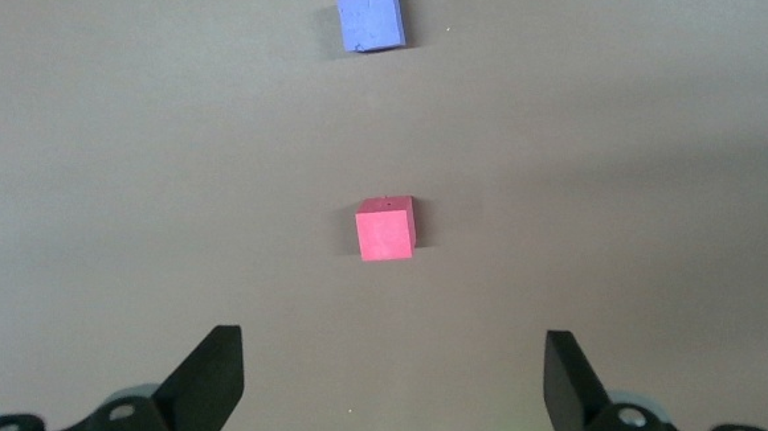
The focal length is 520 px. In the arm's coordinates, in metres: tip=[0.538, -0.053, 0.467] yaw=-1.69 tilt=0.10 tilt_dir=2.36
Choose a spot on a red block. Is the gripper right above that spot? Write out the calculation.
Red block: pixel (385, 218)
Spot straight below the gripper: (442, 151)
Error right in the image ≈ -0.063 m
Error up in the image ≈ -0.069 m
Image right, in the arm's axes = (cos(yaw), sin(yaw)) = (cos(-1.69), sin(-1.69)) = (-0.119, -0.993)
Image up, in the arm's axes = (-sin(yaw), cos(yaw)) = (0.993, -0.119)
Move = error right × image right + error up × image up = -0.063 × (-0.119, -0.993) + (-0.069) × (0.993, -0.119) = (-0.061, 0.071) m
Target = tip + move = (0.538, -0.053) + (-0.061, 0.071) = (0.477, 0.018) m
Distance to move = √((-0.061)² + 0.071²) = 0.094 m
Lined up (within 0.02 m)? 0.094 ≥ 0.02, so no
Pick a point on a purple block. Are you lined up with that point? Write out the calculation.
Purple block: pixel (371, 15)
Spot straight below the gripper: (442, 151)
Error right in the image ≈ -0.070 m
Error up in the image ≈ 0.158 m
Image right, in the arm's axes = (cos(yaw), sin(yaw)) = (cos(-1.69), sin(-1.69)) = (-0.119, -0.993)
Image up, in the arm's axes = (-sin(yaw), cos(yaw)) = (0.993, -0.119)
Move = error right × image right + error up × image up = -0.070 × (-0.119, -0.993) + 0.158 × (0.993, -0.119) = (0.165, 0.051) m
Target = tip + move = (0.538, -0.053) + (0.165, 0.051) = (0.703, -0.002) m
Distance to move = √(0.165² + 0.051²) = 0.173 m
Lined up (within 0.02 m)? 0.173 ≥ 0.02, so no
